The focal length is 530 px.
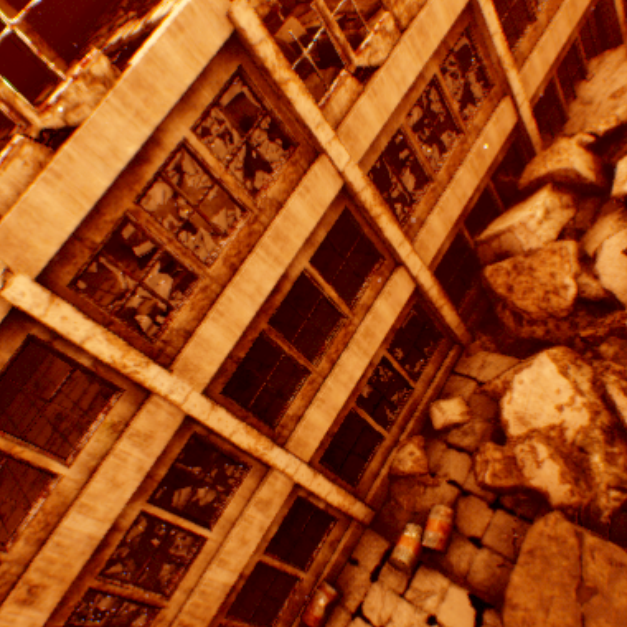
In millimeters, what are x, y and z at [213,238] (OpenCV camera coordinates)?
(-1716, -1243, 9406)

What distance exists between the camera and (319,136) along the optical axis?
30.8ft

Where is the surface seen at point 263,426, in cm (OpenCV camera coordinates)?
(-93, 216, 977)

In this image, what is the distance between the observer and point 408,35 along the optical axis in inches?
411

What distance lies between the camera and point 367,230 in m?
10.7

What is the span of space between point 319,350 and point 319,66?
18.8 feet

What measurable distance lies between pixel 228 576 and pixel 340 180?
7.69 meters

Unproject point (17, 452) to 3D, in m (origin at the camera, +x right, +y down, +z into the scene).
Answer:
(-4.04, 1.94, 7.16)

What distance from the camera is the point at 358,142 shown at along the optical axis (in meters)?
10.1

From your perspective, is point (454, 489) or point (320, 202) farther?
point (454, 489)

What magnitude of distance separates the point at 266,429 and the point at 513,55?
10334 mm

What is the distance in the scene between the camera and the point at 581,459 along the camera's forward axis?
9605 millimetres

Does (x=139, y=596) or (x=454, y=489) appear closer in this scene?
(x=139, y=596)

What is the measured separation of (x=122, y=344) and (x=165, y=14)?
573 cm

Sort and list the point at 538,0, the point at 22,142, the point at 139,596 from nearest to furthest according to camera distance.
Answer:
the point at 22,142 → the point at 139,596 → the point at 538,0

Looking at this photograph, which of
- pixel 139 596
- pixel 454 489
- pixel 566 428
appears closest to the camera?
pixel 139 596

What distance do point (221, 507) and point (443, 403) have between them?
567 cm

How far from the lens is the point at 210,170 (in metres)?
8.47

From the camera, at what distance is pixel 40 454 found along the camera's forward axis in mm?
7363

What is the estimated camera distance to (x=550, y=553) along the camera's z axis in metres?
8.40

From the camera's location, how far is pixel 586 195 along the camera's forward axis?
12473mm

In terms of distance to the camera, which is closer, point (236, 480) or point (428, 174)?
point (236, 480)

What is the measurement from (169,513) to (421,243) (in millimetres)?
7444
